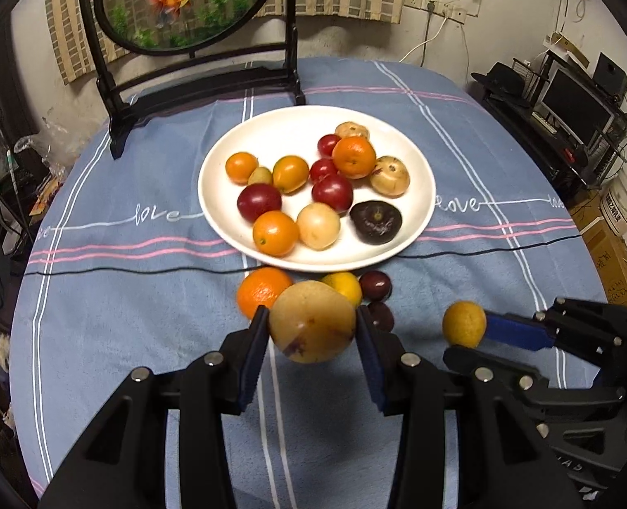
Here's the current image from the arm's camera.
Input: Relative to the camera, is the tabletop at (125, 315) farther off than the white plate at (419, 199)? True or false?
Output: false
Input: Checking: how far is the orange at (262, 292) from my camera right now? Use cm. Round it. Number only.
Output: 18
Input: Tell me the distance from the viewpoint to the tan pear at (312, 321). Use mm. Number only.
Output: 103
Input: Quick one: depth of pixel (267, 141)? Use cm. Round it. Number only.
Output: 30
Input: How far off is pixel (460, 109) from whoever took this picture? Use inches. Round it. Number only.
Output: 15
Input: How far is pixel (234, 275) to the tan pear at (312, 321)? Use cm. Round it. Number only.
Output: 14
